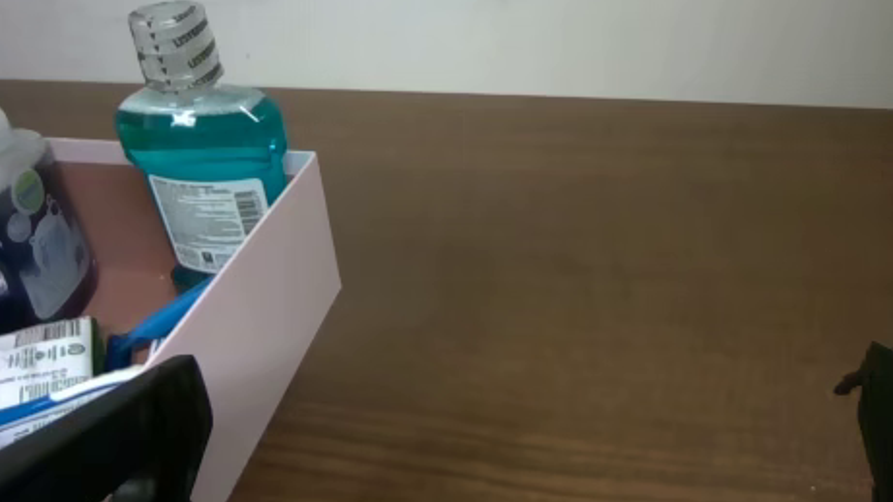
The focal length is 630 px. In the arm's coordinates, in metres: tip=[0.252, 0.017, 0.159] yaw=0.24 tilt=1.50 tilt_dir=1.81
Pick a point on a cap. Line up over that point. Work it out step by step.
Cap: pixel (173, 37)
Where the gripper would land: below the picture
Gap right in the picture ≈ -0.145 m
Gap up in the picture ≈ 0.191 m
Picture right, in the arm's axes = (cos(yaw), sin(yaw)) = (cos(0.24), sin(0.24)) = (0.971, 0.238)
Picture up, in the arm's axes = (-sin(yaw), cos(yaw)) = (-0.238, 0.971)
Move = gap right × picture right + gap up × picture up = -0.145 × (0.971, 0.238) + 0.191 × (-0.238, 0.971) = (-0.186, 0.151) m
Target = tip + move = (0.252, 0.017) + (-0.186, 0.151) = (0.066, 0.168) m
Length of the move = √((-0.186)² + 0.151²) = 0.240 m
Already lined up (within 0.02 m)? 0.240 ≥ 0.02, so no
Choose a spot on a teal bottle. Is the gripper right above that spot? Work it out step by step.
Teal bottle: pixel (198, 125)
Where the gripper would land: below the picture
Gap right in the picture ≈ -0.140 m
Gap up in the picture ≈ 0.184 m
Picture right, in the arm's axes = (cos(yaw), sin(yaw)) = (cos(0.24), sin(0.24)) = (0.971, 0.238)
Picture up, in the arm's axes = (-sin(yaw), cos(yaw)) = (-0.238, 0.971)
Move = gap right × picture right + gap up × picture up = -0.140 × (0.971, 0.238) + 0.184 × (-0.238, 0.971) = (-0.180, 0.145) m
Target = tip + move = (0.252, 0.017) + (-0.180, 0.145) = (0.072, 0.162) m
Length of the move = √((-0.180)² + 0.145²) = 0.231 m
Lined up (within 0.02 m)? 0.231 ≥ 0.02, so no
